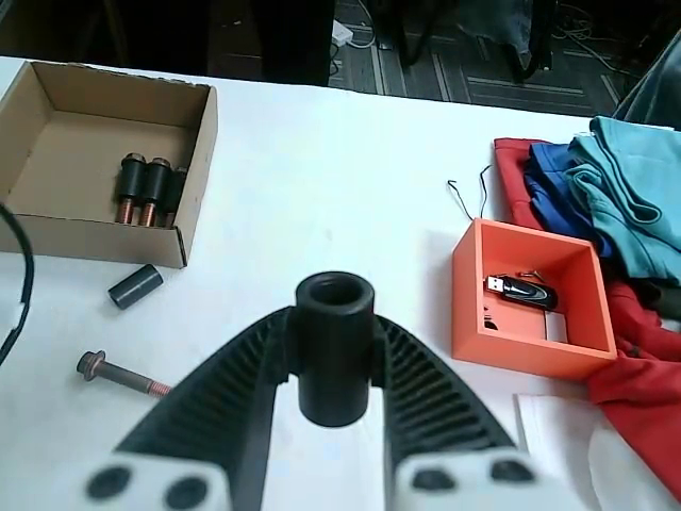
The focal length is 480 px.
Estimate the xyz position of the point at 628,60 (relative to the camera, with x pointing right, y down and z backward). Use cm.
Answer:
(103.2, -72.5, -178.1)

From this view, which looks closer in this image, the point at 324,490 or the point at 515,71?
the point at 324,490

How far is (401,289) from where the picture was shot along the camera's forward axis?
389 millimetres

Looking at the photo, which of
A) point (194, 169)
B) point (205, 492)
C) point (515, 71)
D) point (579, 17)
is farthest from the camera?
point (579, 17)

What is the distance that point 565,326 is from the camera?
0.391 meters

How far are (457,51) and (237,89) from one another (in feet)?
4.498

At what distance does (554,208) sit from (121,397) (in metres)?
0.373

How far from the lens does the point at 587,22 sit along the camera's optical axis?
189.0cm

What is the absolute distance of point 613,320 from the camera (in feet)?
1.189

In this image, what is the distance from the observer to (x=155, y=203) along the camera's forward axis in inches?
14.88

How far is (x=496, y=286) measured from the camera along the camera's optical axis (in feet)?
1.291

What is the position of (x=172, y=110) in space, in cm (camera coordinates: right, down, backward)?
(-15.5, -12.7, -42.1)

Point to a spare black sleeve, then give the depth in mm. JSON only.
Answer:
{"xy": [136, 286], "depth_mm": 337}

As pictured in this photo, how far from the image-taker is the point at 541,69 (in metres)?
1.674

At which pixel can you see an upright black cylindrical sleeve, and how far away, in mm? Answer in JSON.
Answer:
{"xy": [335, 361], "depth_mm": 123}

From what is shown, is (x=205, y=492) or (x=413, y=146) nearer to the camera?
(x=205, y=492)

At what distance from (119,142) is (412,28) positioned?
147.3cm

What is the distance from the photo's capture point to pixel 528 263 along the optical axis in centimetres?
40.9

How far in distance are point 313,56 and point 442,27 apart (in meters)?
0.953
